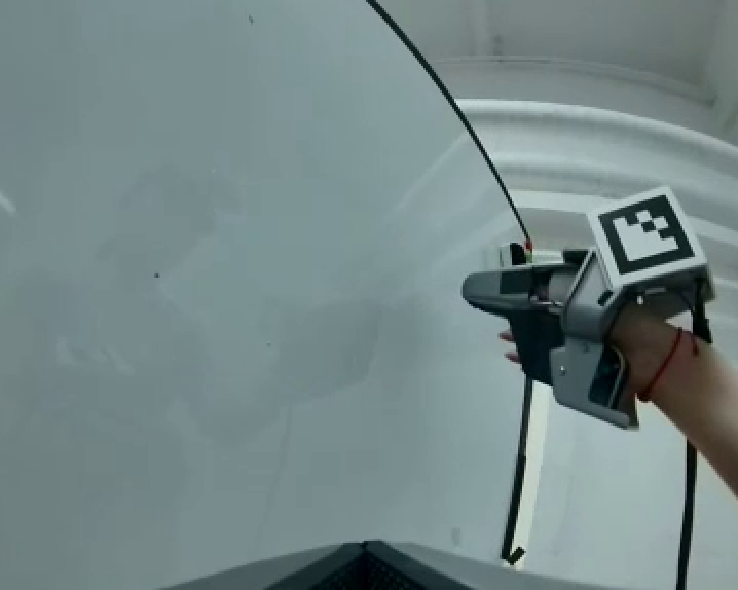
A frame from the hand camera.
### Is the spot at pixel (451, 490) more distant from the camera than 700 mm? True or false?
False

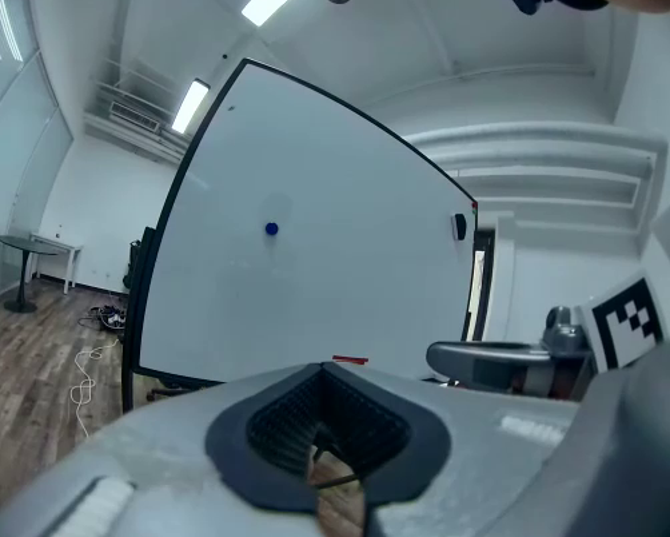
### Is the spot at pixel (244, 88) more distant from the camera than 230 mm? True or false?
True

